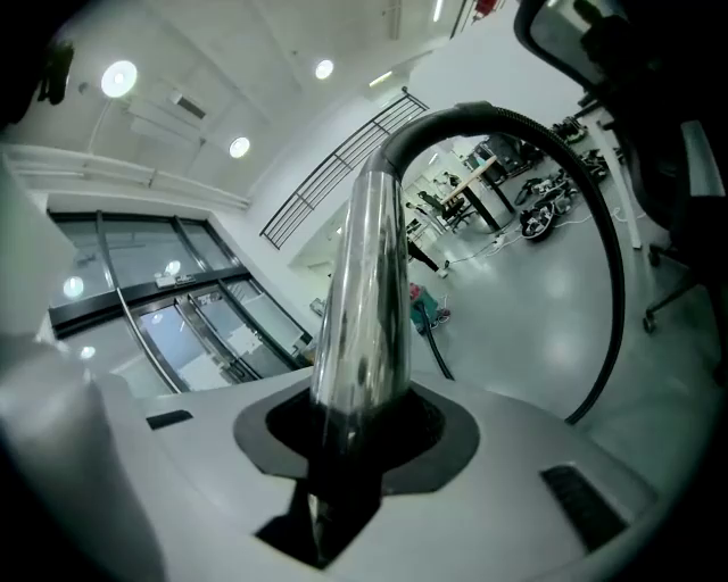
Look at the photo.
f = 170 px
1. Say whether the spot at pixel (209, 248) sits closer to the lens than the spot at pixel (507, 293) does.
No
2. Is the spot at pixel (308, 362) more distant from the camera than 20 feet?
No
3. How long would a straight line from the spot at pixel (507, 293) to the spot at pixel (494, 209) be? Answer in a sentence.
The 3D distance between the spot at pixel (507, 293) and the spot at pixel (494, 209) comes to 7 feet.
